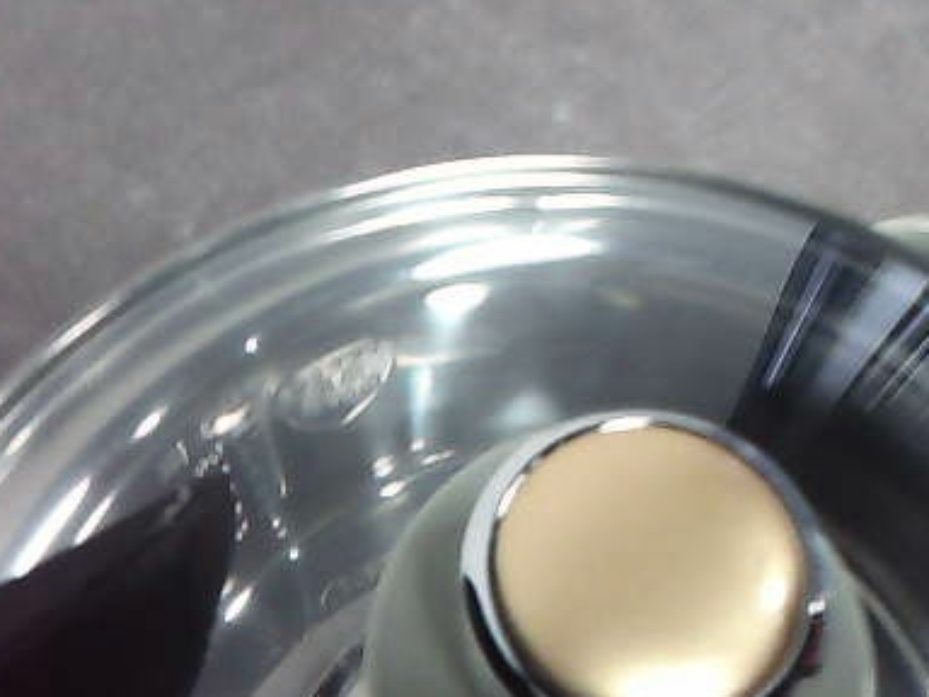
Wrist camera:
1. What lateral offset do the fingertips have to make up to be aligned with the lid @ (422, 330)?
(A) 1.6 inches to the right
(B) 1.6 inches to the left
(B)
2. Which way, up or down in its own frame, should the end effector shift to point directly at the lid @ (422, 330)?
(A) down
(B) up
(A)
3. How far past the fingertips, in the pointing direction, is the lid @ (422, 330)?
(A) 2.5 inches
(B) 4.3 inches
(B)
